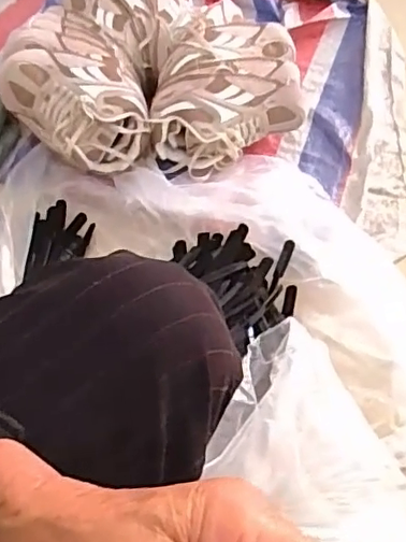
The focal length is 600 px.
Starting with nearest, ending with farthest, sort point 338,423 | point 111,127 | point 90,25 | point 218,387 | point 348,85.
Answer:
1. point 218,387
2. point 338,423
3. point 111,127
4. point 90,25
5. point 348,85

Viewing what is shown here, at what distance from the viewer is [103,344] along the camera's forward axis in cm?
31.7

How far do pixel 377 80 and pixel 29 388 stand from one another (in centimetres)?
99.9

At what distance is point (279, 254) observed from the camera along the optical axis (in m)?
0.86

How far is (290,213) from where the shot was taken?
87.4 centimetres

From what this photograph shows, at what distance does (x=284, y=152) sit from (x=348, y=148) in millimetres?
108

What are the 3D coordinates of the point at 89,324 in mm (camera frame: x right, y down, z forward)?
(-60, 27, 318)

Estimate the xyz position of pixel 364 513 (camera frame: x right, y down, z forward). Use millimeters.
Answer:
(155, 232, 620)

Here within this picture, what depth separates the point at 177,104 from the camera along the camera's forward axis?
89.1 centimetres

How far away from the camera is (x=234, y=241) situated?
2.840ft

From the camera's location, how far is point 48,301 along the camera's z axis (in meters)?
0.34

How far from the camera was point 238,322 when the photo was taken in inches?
31.06

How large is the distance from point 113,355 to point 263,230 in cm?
56.2

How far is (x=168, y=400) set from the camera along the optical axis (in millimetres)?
323

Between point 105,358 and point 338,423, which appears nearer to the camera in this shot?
point 105,358

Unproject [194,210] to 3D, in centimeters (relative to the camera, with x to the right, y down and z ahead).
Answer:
(-1.3, -8.9, 85.9)

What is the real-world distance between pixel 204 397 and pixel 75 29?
0.83 metres

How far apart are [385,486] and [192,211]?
42.2 cm

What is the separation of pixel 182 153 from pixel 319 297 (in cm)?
32.8

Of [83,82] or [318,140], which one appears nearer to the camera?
[83,82]

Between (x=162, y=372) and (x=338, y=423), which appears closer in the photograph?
(x=162, y=372)

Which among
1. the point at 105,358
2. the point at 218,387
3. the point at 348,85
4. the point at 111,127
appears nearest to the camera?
the point at 105,358

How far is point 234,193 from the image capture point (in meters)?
0.87
